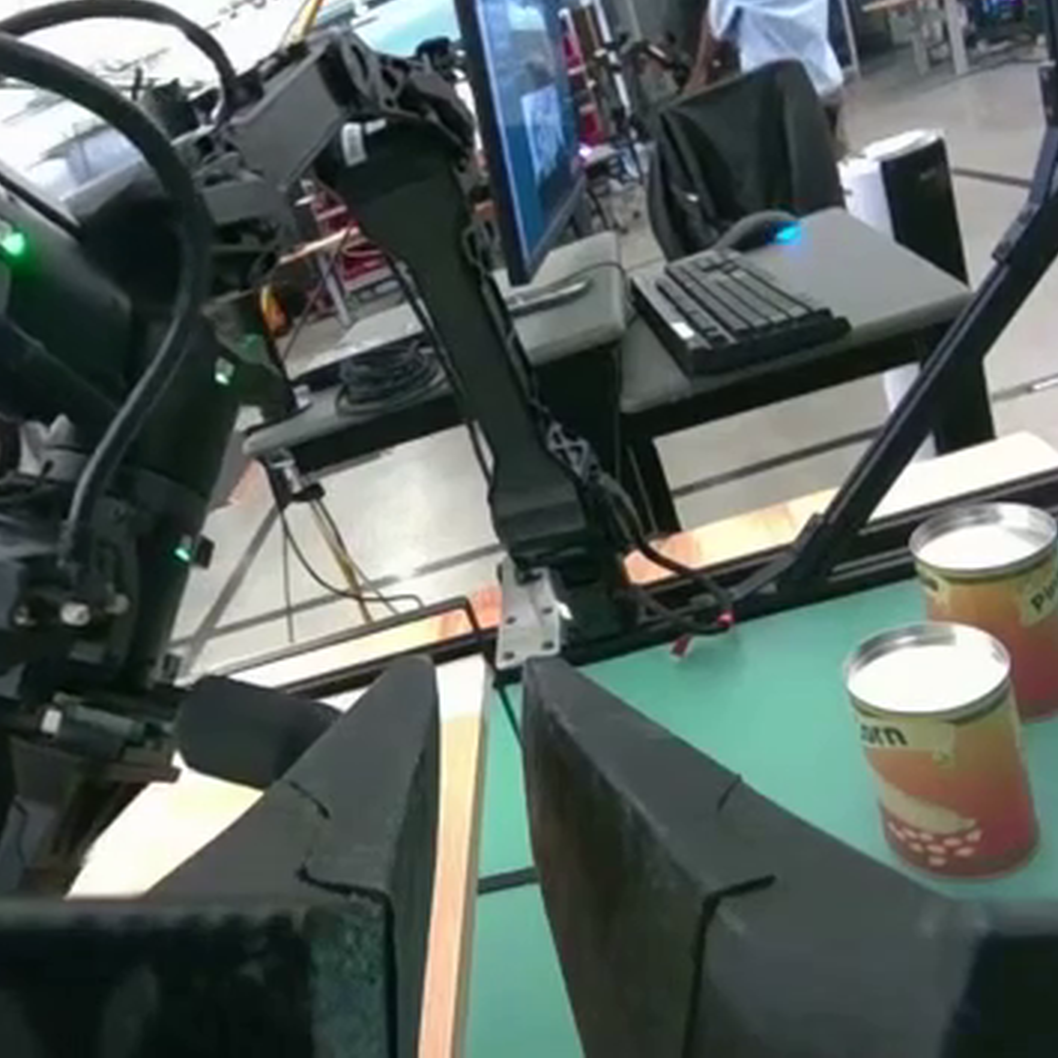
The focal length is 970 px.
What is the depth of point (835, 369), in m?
0.991
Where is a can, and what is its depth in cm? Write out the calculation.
Location: (930, 685)
Edge pixels: (919, 627), (964, 877)
Size in pixels = √((964 − 919)² + (877 − 627)²) = 254 px
Actual size ≈ 11.5 cm
Distance from the camera = focal length × actual size ÷ size in pixels = 970 × 11.5 ÷ 254 = 43.9 cm
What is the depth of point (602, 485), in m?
0.668
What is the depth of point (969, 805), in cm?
42.6
